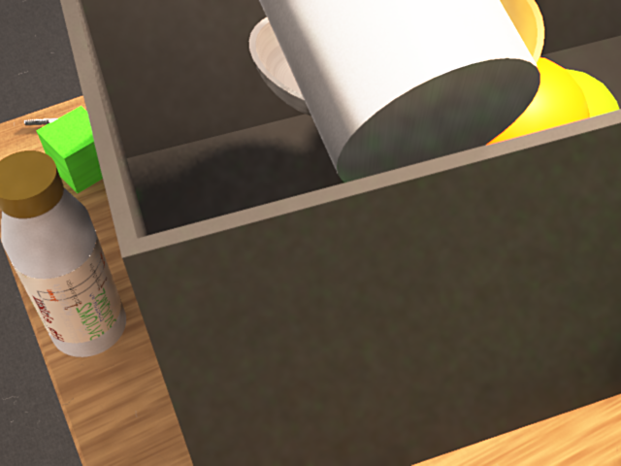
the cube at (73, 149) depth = 0.51 m
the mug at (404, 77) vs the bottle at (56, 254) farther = the bottle
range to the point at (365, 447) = 0.38 m
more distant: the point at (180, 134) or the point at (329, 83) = the point at (180, 134)
